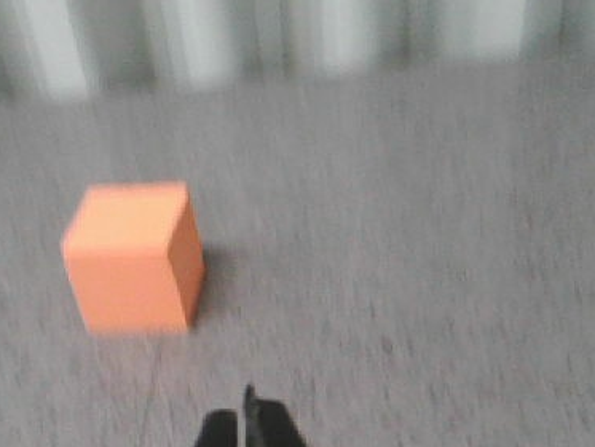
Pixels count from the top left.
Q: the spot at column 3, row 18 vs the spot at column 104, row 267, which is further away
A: spot at column 3, row 18
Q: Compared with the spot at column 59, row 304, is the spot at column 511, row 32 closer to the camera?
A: no
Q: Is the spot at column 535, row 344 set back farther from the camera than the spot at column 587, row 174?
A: no
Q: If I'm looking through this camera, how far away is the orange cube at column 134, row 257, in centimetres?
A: 40.9
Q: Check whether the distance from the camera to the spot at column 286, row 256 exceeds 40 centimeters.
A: yes
